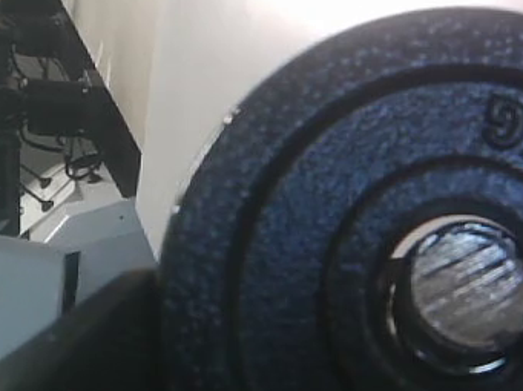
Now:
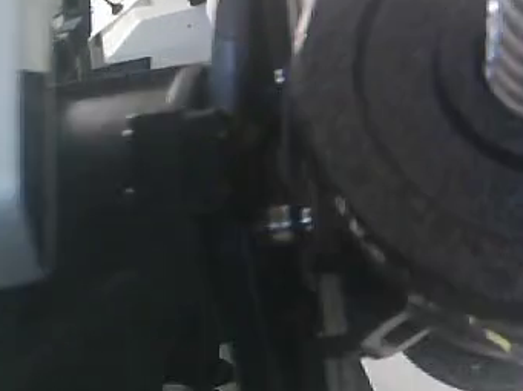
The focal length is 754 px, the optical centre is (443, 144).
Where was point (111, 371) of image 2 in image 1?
on the gripper
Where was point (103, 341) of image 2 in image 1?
on the gripper
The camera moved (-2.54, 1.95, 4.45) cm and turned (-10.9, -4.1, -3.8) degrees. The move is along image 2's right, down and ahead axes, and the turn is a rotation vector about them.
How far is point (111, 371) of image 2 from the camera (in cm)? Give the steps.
Match in image 1: it moves with the camera, so can't triangulate
Estimated depth ≈ 8.9 cm
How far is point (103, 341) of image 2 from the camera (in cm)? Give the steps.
Match in image 1: it moves with the camera, so can't triangulate
Estimated depth ≈ 8.9 cm
